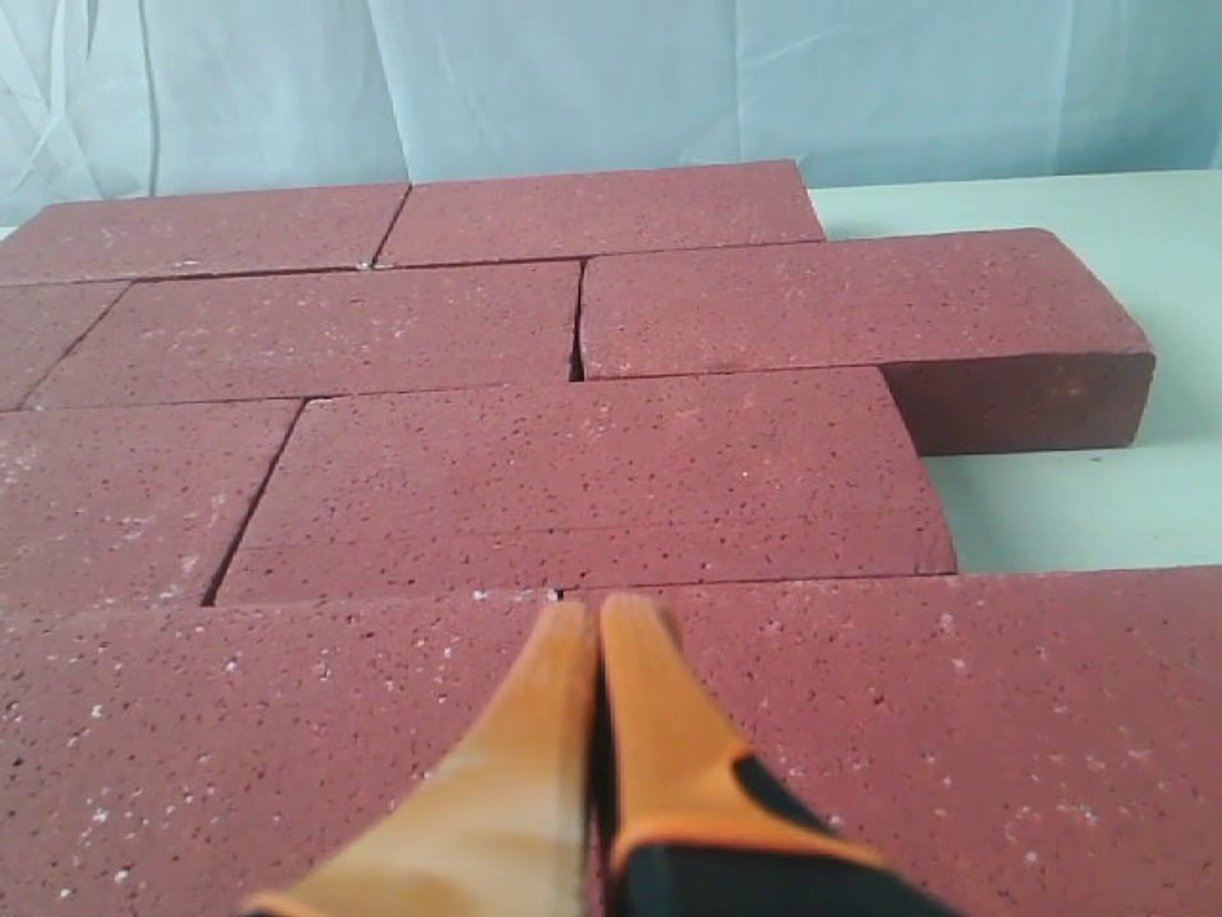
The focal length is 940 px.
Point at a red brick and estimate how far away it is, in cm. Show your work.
Pixel: (766, 476)
Opposite edges: (264, 497), (922, 470)
Size in the image = sqrt((922 - 264)^2 + (497 - 470)^2) = 659 px
Real size ≈ 23.5 cm
Distance from the camera = focal length * real size / size in the image = 940 * 23.5 / 659 = 33.5 cm
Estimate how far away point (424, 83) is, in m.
0.663
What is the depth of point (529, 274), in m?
0.476
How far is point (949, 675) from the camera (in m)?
0.259
